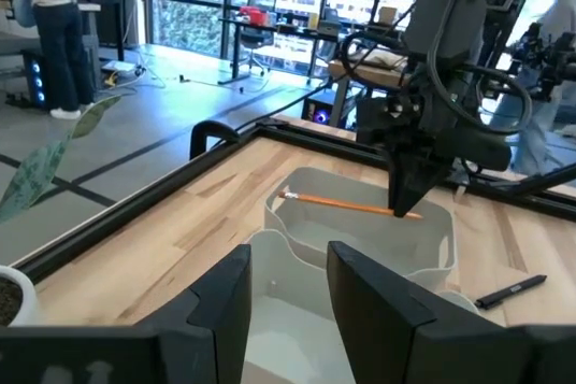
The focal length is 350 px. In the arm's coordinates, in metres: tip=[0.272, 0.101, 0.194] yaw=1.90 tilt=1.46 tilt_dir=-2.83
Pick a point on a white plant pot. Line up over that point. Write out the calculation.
White plant pot: pixel (29, 316)
Going straight down, the gripper lands: below the image
Offset right in the image ≈ -0.146 m
Offset up in the image ≈ 0.082 m
Image right, in the arm's axes = (cos(yaw), sin(yaw)) = (cos(1.90), sin(1.90)) = (-0.323, 0.946)
Image up, in the arm's axes = (-sin(yaw), cos(yaw)) = (-0.946, -0.323)
Move = offset right × image right + offset up × image up = -0.146 × (-0.323, 0.946) + 0.082 × (-0.946, -0.323) = (-0.030, -0.165) m
Target = tip + move = (0.272, 0.101) + (-0.030, -0.165) = (0.242, -0.064) m
Length of the move = √((-0.030)² + (-0.165)²) = 0.168 m
Already lined up (within 0.02 m)? 0.168 ≥ 0.02, so no
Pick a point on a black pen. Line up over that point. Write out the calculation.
Black pen: pixel (492, 300)
Going straight down, the gripper lands: below the image
Offset right in the image ≈ 0.287 m
Offset up in the image ≈ 0.212 m
Image right, in the arm's axes = (cos(yaw), sin(yaw)) = (cos(1.90), sin(1.90)) = (-0.323, 0.946)
Image up, in the arm's axes = (-sin(yaw), cos(yaw)) = (-0.946, -0.323)
Move = offset right × image right + offset up × image up = 0.287 × (-0.323, 0.946) + 0.212 × (-0.946, -0.323) = (-0.293, 0.203) m
Target = tip + move = (0.272, 0.101) + (-0.293, 0.203) = (-0.021, 0.304) m
Length of the move = √((-0.293)² + 0.203²) = 0.356 m
Already lined up (within 0.02 m)? 0.356 ≥ 0.02, so no
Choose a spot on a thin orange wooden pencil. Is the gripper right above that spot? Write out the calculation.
Thin orange wooden pencil: pixel (289, 195)
Going straight down, the gripper lands: below the image
Offset right in the image ≈ 0.047 m
Offset up in the image ≈ 0.301 m
Image right, in the arm's axes = (cos(yaw), sin(yaw)) = (cos(1.90), sin(1.90)) = (-0.323, 0.946)
Image up, in the arm's axes = (-sin(yaw), cos(yaw)) = (-0.946, -0.323)
Move = offset right × image right + offset up × image up = 0.047 × (-0.323, 0.946) + 0.301 × (-0.946, -0.323) = (-0.300, -0.053) m
Target = tip + move = (0.272, 0.101) + (-0.300, -0.053) = (-0.028, 0.048) m
Length of the move = √((-0.300)² + (-0.053)²) = 0.305 m
Lined up (within 0.02 m)? 0.305 ≥ 0.02, so no
